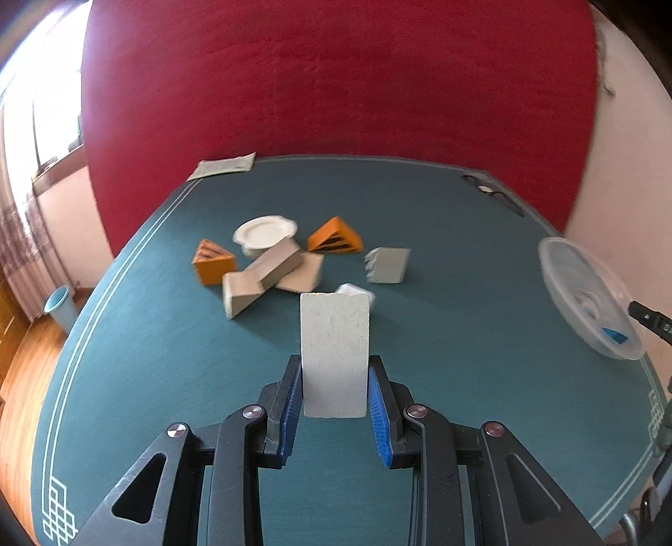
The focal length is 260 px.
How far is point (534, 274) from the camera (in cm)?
27.1
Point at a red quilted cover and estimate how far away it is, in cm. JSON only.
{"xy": [336, 84], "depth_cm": 45.1}
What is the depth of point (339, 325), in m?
0.109
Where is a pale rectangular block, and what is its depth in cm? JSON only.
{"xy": [335, 353], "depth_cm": 11.0}
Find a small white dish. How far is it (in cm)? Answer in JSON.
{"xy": [265, 231], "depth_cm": 27.0}
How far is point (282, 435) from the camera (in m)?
0.067
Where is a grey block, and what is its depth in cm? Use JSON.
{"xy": [389, 264], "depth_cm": 22.8}
